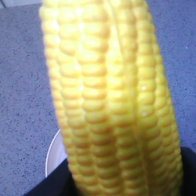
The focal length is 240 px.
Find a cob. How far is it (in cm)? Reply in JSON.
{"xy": [116, 110], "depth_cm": 7.9}
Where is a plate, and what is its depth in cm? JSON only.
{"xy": [53, 154], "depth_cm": 39.8}
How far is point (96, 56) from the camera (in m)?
0.07
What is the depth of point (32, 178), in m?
0.40
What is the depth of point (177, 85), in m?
0.46
